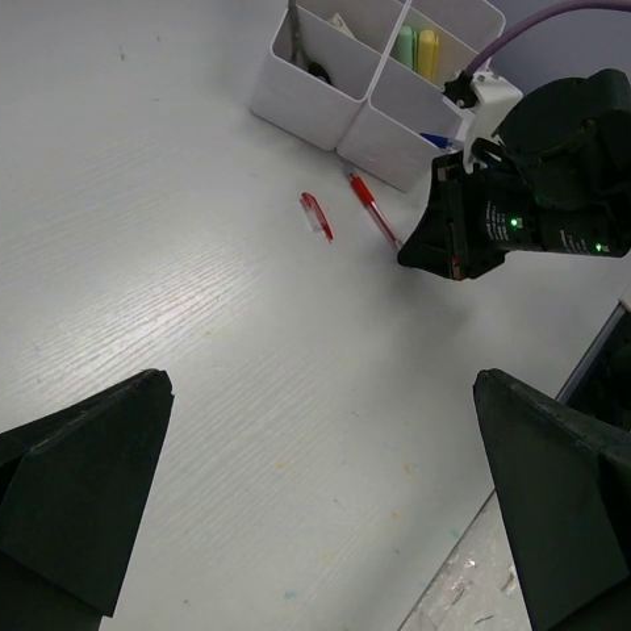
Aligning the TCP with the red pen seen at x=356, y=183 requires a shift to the right.
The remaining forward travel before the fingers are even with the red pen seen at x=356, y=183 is 0.34 metres.
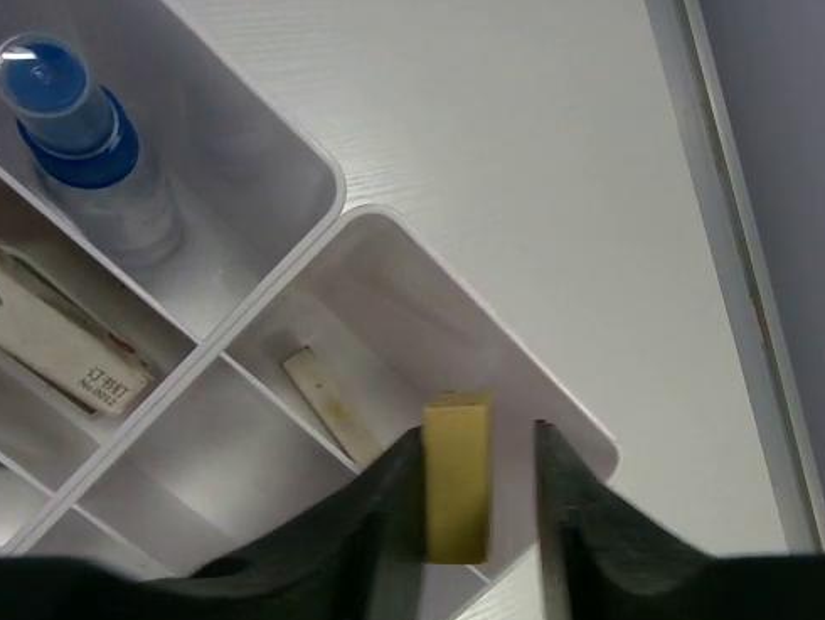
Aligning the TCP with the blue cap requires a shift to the left.
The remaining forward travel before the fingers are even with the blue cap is 0.04 metres.
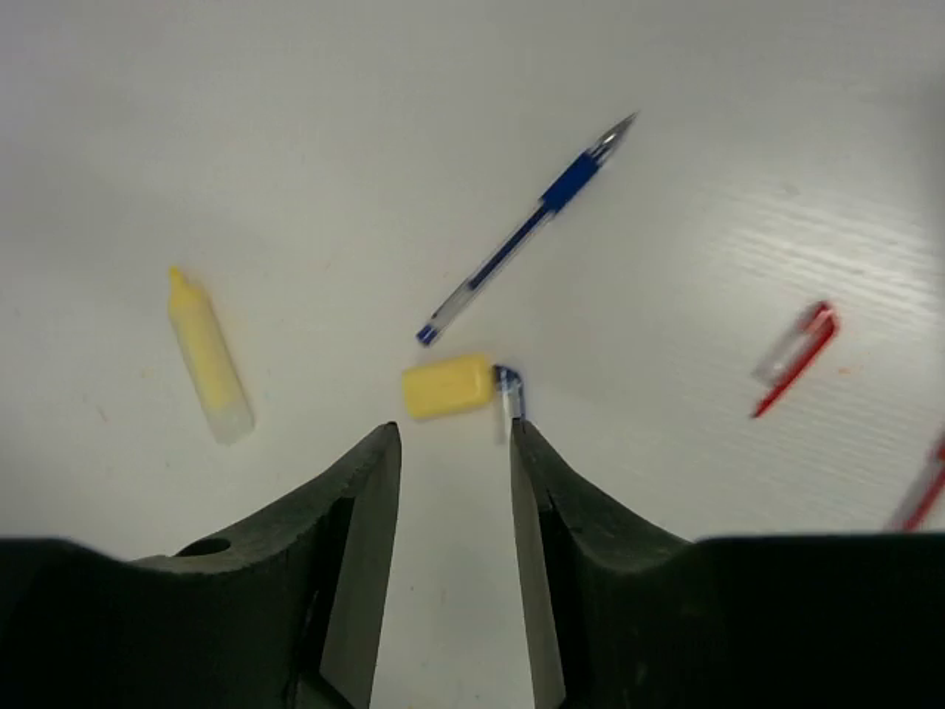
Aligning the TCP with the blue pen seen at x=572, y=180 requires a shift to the right.
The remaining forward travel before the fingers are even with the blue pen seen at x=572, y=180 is 0.14 metres.
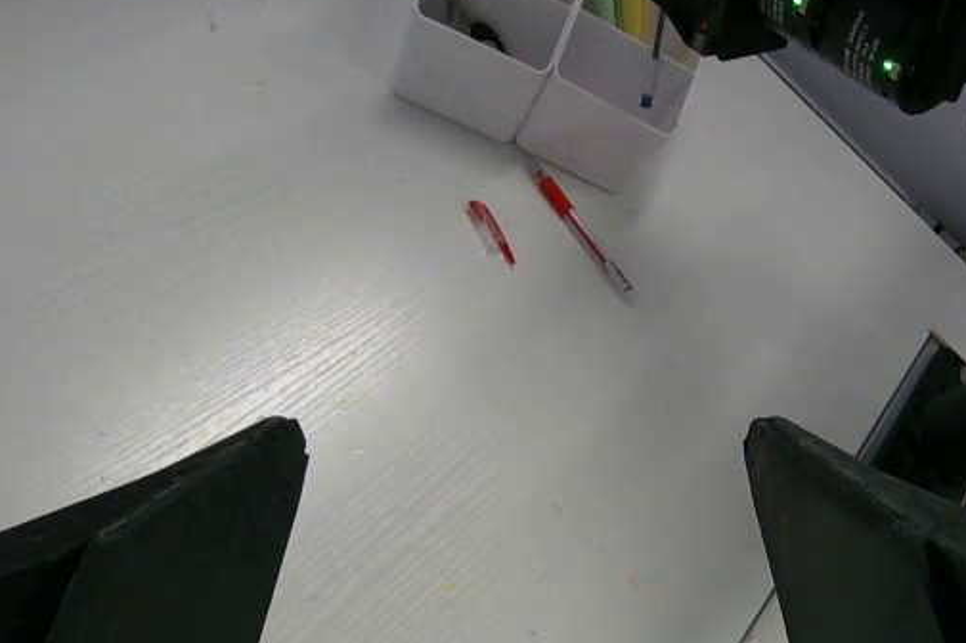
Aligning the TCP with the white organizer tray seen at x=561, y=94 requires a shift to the right.
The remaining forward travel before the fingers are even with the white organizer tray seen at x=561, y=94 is 0.35 metres.
